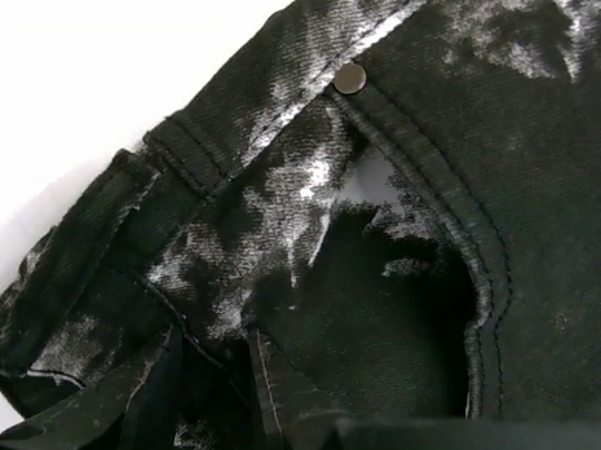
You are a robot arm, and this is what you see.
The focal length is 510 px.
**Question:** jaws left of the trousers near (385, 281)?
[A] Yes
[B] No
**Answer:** A

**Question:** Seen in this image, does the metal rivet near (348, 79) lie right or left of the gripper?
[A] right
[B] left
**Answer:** A

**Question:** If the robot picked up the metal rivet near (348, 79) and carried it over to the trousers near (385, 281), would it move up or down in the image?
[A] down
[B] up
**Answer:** A

